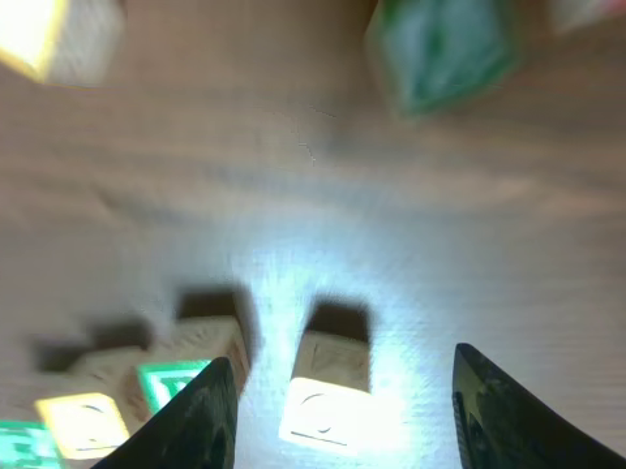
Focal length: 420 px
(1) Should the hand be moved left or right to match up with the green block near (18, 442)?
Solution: left
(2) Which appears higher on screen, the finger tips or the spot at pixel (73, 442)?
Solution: the finger tips
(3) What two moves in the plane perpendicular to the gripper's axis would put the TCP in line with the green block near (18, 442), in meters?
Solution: 0.128 meters left, 0.078 meters down
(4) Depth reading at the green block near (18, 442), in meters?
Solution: 0.171 meters
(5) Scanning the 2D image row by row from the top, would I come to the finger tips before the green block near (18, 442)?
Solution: yes
